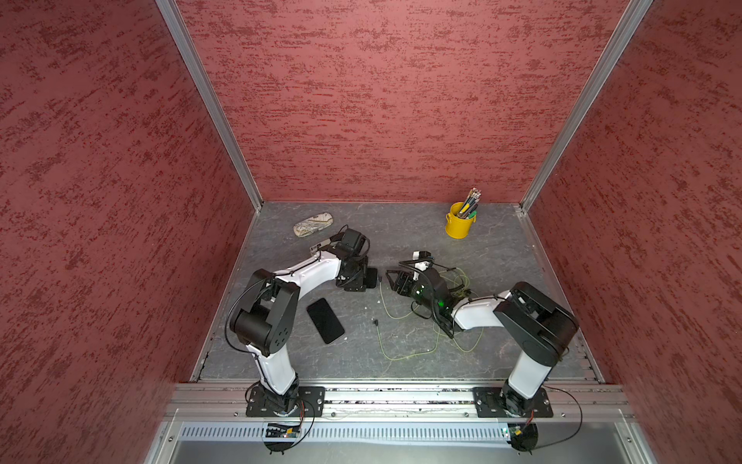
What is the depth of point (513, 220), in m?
1.196
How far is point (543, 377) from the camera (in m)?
0.559
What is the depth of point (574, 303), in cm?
97.6
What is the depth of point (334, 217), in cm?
118.2
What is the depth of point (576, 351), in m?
0.871
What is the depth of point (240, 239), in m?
1.143
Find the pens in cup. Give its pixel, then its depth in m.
(468, 209), 1.050 m
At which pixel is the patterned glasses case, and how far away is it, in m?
(318, 222), 1.131 m
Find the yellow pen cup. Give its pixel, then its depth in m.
(458, 227), 1.095 m
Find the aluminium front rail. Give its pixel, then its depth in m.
(193, 402), 0.768 m
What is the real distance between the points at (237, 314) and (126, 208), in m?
0.387
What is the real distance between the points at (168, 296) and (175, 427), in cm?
33.6
